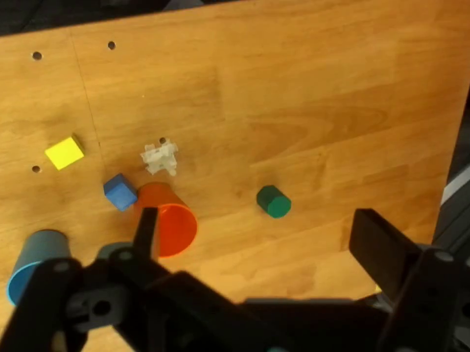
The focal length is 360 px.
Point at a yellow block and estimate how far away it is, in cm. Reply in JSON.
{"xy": [64, 153], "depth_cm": 40.8}
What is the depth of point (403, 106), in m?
0.561
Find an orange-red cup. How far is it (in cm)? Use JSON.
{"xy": [155, 193], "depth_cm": 45.0}
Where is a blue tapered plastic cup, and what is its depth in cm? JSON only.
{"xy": [46, 246], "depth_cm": 43.4}
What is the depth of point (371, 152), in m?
0.582
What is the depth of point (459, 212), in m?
1.176
